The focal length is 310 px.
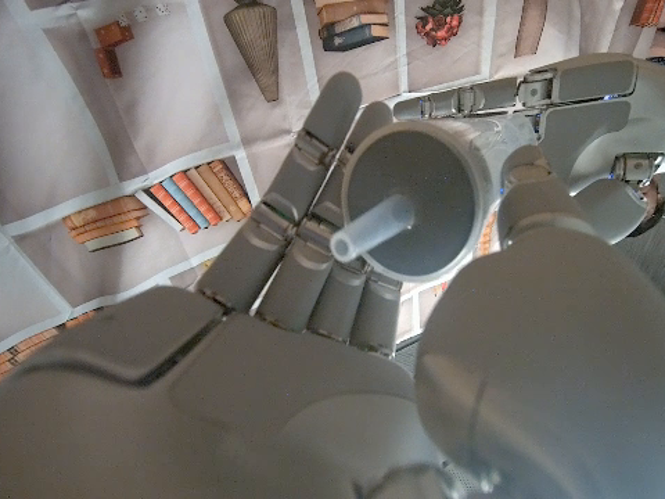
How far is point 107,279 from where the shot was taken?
22.72 inches

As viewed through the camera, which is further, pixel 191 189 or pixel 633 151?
pixel 191 189

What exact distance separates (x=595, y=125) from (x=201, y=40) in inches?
19.84

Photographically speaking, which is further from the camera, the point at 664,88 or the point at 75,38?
the point at 75,38

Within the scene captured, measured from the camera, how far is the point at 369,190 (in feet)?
0.355

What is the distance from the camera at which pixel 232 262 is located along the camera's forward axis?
96 millimetres

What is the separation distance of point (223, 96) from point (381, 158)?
49.2cm

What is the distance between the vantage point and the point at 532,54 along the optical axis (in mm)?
618

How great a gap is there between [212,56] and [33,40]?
0.666 feet

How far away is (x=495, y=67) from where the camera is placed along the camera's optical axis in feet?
2.017

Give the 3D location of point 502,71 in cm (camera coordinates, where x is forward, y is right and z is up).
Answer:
(62.3, 35.7, 34.4)

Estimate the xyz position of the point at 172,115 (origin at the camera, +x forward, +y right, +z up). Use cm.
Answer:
(50.1, -24.0, 18.7)

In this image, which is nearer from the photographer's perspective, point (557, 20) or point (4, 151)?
point (4, 151)

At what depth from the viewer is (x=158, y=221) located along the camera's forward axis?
554 millimetres

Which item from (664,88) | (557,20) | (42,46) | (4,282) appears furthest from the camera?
(557,20)

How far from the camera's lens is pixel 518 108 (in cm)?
21.8

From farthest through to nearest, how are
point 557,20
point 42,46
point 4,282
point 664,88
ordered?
point 557,20 → point 4,282 → point 42,46 → point 664,88

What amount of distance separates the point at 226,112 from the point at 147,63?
4.38 inches

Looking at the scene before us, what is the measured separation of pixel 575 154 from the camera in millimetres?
210

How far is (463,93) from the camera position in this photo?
9.16 inches

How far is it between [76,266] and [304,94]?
0.467m

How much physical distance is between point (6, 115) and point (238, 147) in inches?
11.20

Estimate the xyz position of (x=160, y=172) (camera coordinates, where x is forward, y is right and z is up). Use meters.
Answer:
(0.525, -0.271, 0.112)
